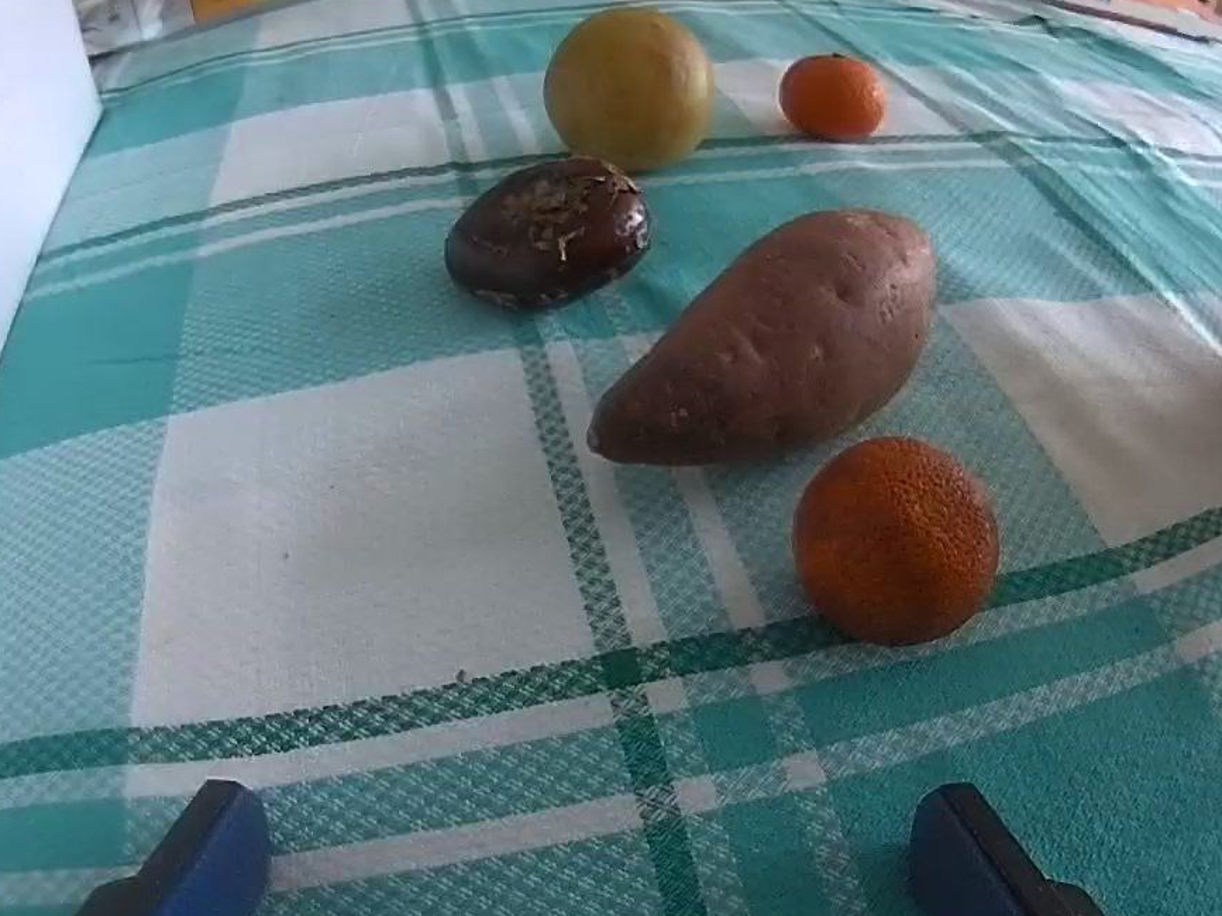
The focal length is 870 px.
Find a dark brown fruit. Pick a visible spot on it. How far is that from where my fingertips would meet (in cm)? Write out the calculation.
Where the fingertips would meet: at (577, 783), depth ≈ 13.1 cm
Dark brown fruit: at (546, 234), depth ≈ 17.5 cm
Forward = object depth - fingertip depth = 17.5 - 13.1 = 4.4 cm
Right of the fingertips ≈ -0.7 cm
Down from the fingertips ≈ -10.3 cm
Total distance = √(forward² + right² + down²) = √(4.4² + (-0.7)² + (-10.3)²) = 11.2 cm
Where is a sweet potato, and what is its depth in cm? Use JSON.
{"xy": [768, 344], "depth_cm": 13.5}
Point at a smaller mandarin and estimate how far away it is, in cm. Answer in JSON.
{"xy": [835, 93], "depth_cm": 24.0}
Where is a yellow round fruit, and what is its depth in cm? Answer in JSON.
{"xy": [627, 86], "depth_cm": 20.9}
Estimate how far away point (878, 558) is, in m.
0.12
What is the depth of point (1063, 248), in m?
0.21
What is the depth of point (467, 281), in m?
0.18
